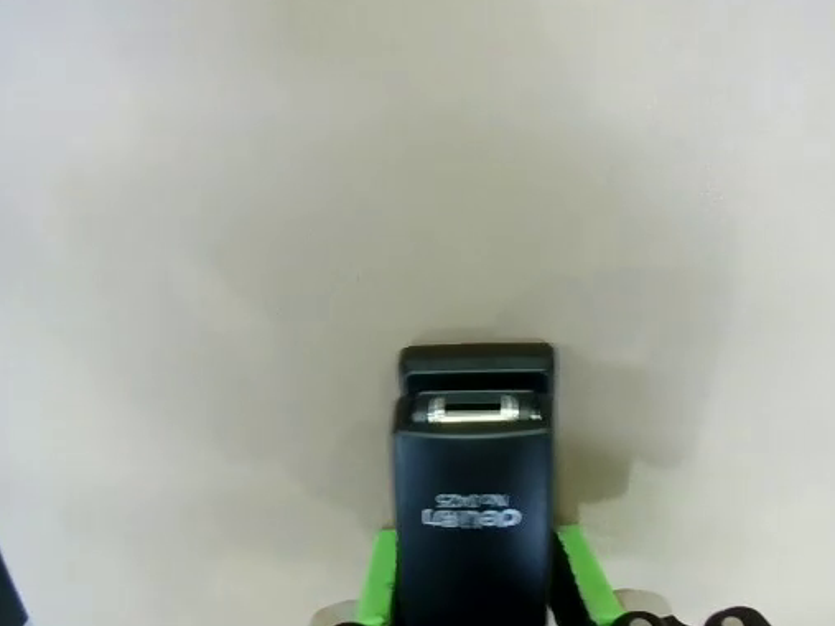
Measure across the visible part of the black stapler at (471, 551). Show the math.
Real size: about 2.7 cm
Endpoints: (399, 551), (551, 553)
Size in the image = sqrt((551 - 399)^2 + (553 - 551)^2) = 152 px
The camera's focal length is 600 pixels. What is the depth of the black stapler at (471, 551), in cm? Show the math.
Depth = focal length * real size / size in the image = 600 * 2.7 / 152 = 10.7 cm
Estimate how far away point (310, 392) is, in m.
0.139
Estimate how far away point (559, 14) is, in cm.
9.4
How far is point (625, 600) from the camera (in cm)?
11.4
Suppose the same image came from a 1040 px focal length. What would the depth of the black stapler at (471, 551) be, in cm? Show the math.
Depth = focal length * real size / size in the image = 1040 * 2.7 / 152 = 18.5 cm
